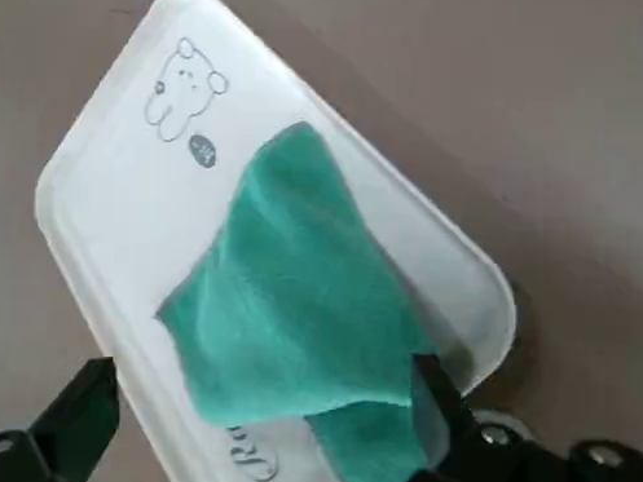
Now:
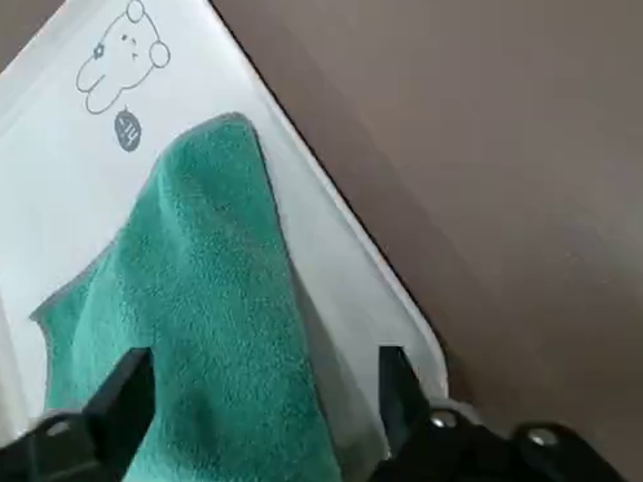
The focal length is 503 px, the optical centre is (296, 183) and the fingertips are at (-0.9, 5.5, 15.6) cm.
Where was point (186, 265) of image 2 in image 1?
[296, 247]
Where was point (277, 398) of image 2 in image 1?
[392, 328]
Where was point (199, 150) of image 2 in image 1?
[281, 157]
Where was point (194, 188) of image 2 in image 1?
[284, 187]
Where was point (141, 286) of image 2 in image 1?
[261, 269]
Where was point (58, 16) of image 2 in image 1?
[117, 63]
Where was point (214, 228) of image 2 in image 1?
[310, 215]
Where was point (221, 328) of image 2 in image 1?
[335, 288]
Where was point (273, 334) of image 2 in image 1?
[378, 284]
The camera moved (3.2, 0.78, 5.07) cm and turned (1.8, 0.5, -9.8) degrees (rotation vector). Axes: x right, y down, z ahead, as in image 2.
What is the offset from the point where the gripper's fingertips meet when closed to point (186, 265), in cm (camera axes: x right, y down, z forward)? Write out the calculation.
Match in image 1: (296, 247)
Lens distortion: small
Corrected for the turn = (296, 247) rotated by (-1.8, -0.5, 9.8) degrees = (279, 262)
Disparity in x = 279 - 186 = 93 px
Pixels from centre = 279 - 296 = -17 px
Depth = (focal length · move right - pixels from centre · move ahead) / disparity = (503 · 3.2 - (-17) · 5.07) / 93 = (1609.6 - (-86.19)) / 93 = 1695.79 / 93 = 18.2 cm
Right of the camera = (x - centre x) · depth / focal length = (186 - 296) · 18.2 / 503 = -4.0 cm
Down from the camera = (y - centre y) · depth / focal length = (265 - 183) · 18.2 / 503 = 3.0 cm
Offset = (right, down, depth) - fingertips = (-4.0, 3.0, 18.2) - (-0.9, 5.5, 15.6) = (-3.1, -2.5, 2.6) cm
Is that point where the fingertips would close? no
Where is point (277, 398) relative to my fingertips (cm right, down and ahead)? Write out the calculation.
Match in image 1: (392, 328)
Lens distortion: small
Corrected for the turn = (392, 328) rotated by (-1.8, -0.5, 9.8) degrees = (361, 359)
Disparity in x = 361 - 277 = 84 px
Pixels from centre = 361 - 296 = 65 px
Depth = (focal length · move right - pixels from centre · move ahead) / disparity = (503 · 3.2 - 65 · 5.07) / 84 = (1609.6 - 329.55) / 84 = 1280.05 / 84 = 15.2 cm
Right of the camera = (x - centre x) · depth / focal length = (277 - 296) · 15.2 / 503 = -0.6 cm
Down from the camera = (y - centre y) · depth / focal length = (398 - 183) · 15.2 / 503 = 6.5 cm
Offset = (right, down, depth) - fingertips = (-0.6, 6.5, 15.2) - (-0.9, 5.5, 15.6) = (0.3, 1.0, -0.4) cm
Is that point where the fingertips would close? maybe
